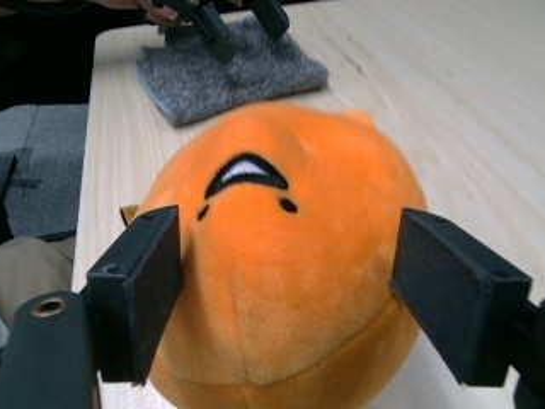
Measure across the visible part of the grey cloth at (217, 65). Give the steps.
Physical size ≈ 15.3 cm
Endpoints: (143, 86), (296, 44)
Size in the image = √((296 - 143)² + (86 - 44)²) = 159 px
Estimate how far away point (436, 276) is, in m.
0.079
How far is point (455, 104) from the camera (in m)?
0.322
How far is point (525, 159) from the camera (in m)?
0.271
